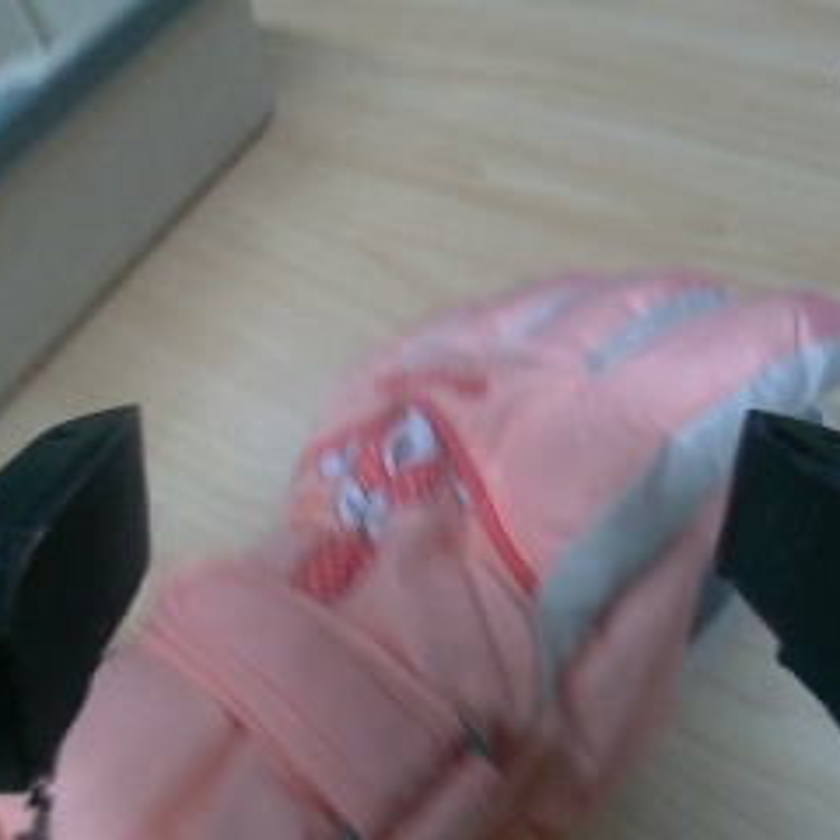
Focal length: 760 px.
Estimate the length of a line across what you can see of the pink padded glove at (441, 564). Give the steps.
Real size ≈ 9.2 cm
Opposite edges: (303, 459), (654, 726)
Size in pixels = √((654 − 303)² + (726 − 459)²) = 441 px
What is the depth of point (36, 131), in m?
0.244
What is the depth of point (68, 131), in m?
0.255
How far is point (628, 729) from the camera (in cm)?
13.5
